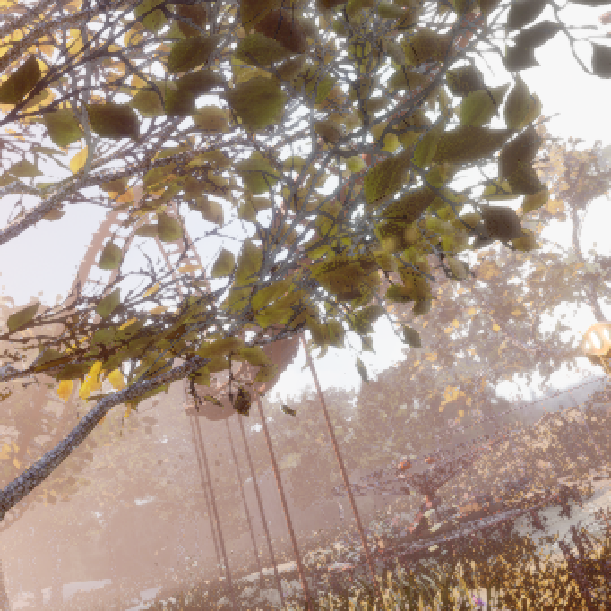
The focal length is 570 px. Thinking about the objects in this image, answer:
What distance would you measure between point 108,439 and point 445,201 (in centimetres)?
4068

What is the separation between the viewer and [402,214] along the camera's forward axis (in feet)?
7.22

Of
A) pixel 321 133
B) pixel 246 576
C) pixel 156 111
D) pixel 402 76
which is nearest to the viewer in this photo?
pixel 156 111

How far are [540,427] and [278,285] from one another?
6791cm

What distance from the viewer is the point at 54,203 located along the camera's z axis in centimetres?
223

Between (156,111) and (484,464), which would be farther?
(484,464)

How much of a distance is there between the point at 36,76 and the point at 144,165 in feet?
3.44

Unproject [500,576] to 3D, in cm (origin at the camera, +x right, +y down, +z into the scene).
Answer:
(574, 773, 1795)

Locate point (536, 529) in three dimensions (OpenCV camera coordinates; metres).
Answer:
(10.47, 9.84, 27.36)

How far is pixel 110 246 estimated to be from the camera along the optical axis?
149 inches

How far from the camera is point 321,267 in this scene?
227 centimetres

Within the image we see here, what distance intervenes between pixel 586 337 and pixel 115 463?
80.2 m

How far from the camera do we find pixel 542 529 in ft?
82.4

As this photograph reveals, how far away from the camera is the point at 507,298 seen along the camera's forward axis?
2473 inches

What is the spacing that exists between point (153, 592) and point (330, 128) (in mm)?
80464

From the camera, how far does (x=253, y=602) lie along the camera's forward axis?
31.9 m

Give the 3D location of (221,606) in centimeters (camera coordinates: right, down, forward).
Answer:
(-393, 1381, 2925)

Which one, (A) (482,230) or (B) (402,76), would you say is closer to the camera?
(B) (402,76)

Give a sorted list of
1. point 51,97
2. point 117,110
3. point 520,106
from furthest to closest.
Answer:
1. point 51,97
2. point 520,106
3. point 117,110

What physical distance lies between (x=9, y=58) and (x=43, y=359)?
2.72 meters

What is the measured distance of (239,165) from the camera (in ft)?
9.32

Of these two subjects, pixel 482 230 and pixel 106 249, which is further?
pixel 106 249

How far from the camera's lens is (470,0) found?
214 cm
